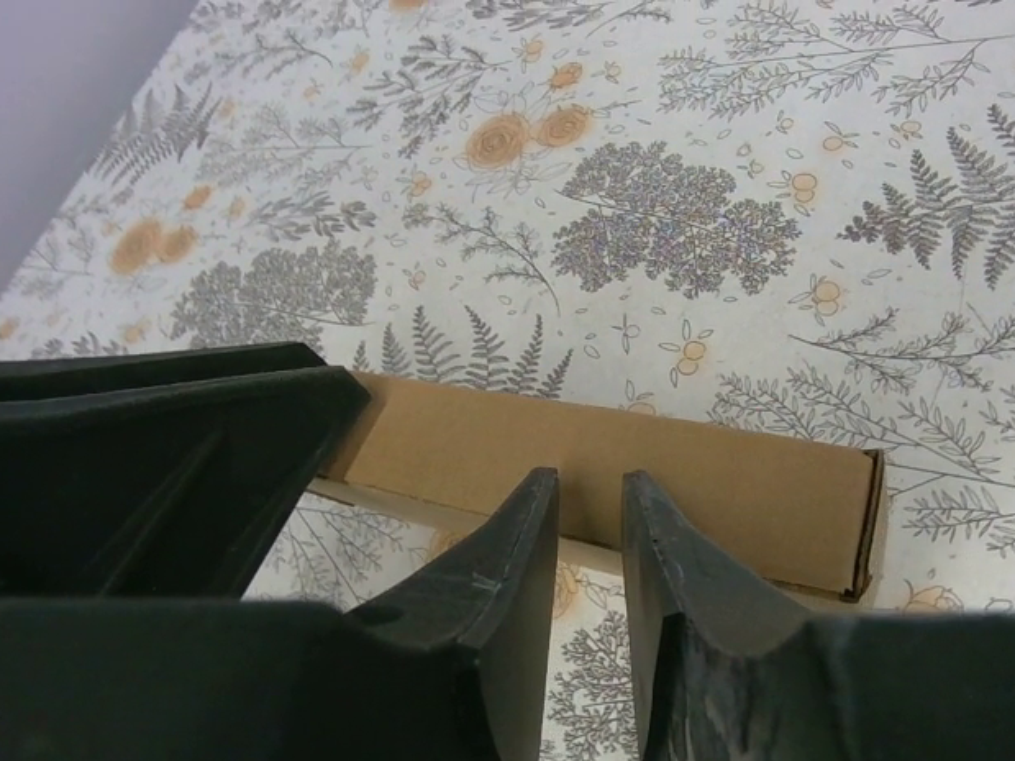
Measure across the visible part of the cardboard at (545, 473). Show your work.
Physical size ≈ 12.5 cm
Edge pixels: (346, 440), (881, 530)
Size in pixels = √((881 − 346)² + (530 − 440)²) = 543 px
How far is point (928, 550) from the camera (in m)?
0.249
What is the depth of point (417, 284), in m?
0.384
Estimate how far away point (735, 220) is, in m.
0.330
